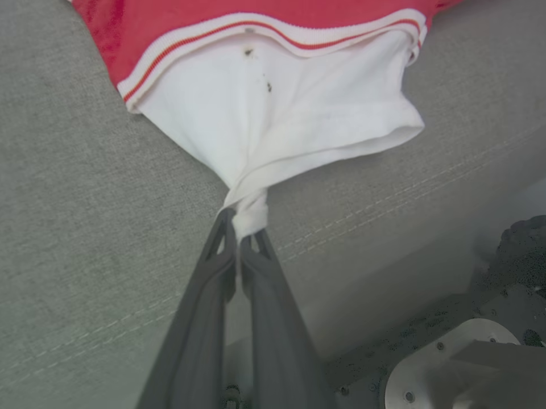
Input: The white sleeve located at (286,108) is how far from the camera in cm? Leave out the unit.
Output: 12.9
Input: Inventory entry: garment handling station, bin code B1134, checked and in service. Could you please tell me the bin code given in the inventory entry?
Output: The bin code is B1134.
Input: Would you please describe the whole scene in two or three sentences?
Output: A gripper with dark fingers is pinching the white part of a red and white garment, gathering it to a point. The garment lies on a grey fabric surface with a line of stitching. Dark, speckled parts and a pale rounded piece can be seen at the lower right.
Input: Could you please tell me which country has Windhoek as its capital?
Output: Namibia
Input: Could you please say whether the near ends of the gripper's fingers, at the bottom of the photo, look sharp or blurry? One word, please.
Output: Blurry
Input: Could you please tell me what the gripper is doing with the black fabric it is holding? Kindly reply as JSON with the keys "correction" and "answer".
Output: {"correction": "The fabric held by the gripper is white, not black.", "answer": "The gripper is pinching the end of the white fabric between its fingers."}
